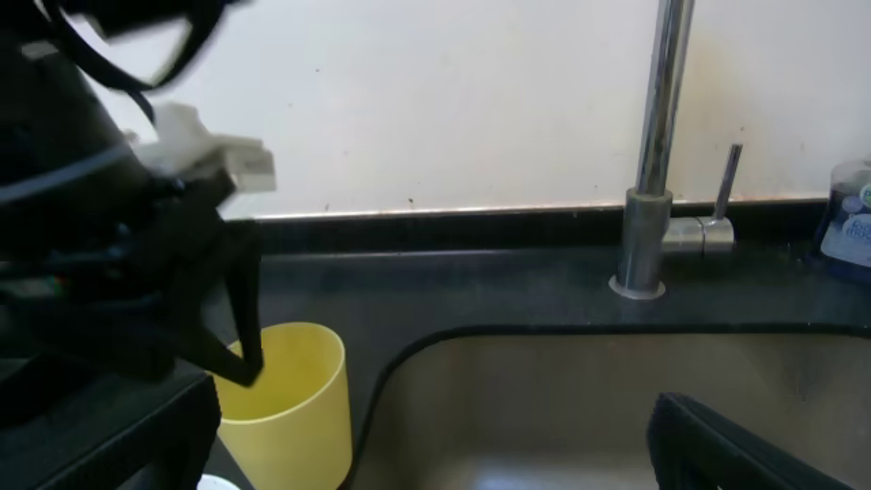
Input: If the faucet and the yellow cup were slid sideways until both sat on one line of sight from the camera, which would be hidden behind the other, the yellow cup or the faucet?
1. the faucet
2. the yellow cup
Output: 1
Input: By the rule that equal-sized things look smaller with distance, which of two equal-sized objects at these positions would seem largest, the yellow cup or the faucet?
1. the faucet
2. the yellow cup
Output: 2
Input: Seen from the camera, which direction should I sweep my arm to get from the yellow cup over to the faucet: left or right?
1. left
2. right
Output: 2
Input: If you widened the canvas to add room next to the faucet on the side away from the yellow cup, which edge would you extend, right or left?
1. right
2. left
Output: 1
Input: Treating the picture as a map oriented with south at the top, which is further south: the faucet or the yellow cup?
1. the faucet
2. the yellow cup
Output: 1
